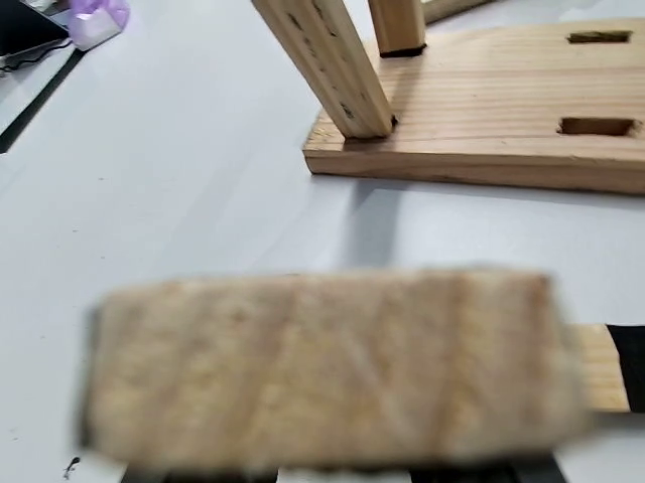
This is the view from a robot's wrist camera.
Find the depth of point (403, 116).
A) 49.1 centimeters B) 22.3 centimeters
B
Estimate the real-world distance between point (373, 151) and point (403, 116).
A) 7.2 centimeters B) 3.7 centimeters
B
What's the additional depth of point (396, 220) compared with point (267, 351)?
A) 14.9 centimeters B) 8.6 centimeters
A
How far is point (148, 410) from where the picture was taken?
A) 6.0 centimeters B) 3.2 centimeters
A
